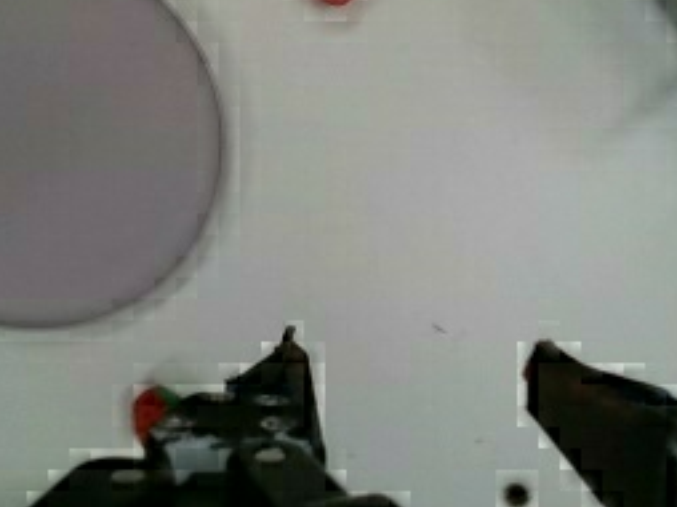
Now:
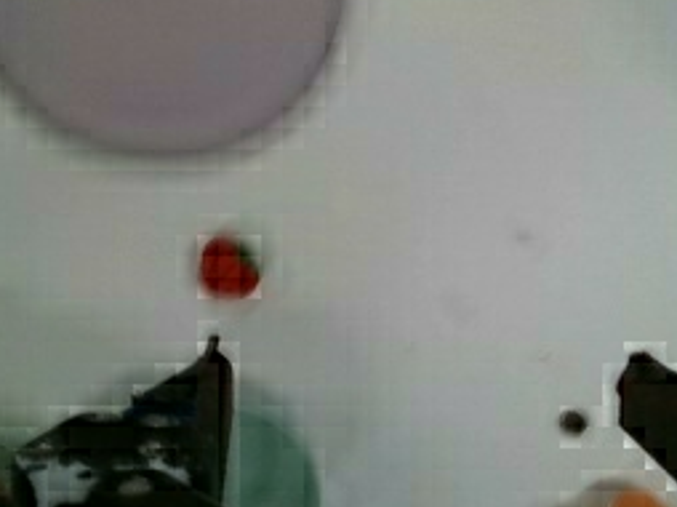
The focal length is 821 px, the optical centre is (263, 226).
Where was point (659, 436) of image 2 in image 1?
on the gripper
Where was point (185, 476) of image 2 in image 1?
on the gripper
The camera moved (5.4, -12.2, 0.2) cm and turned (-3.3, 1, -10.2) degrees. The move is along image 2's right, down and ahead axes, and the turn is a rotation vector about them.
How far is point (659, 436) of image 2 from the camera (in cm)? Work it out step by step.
In image 1: it moves with the camera, so can't triangulate
Depth: about 15.3 cm
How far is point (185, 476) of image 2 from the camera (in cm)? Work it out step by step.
In image 1: it moves with the camera, so can't triangulate
Depth: about 11.1 cm
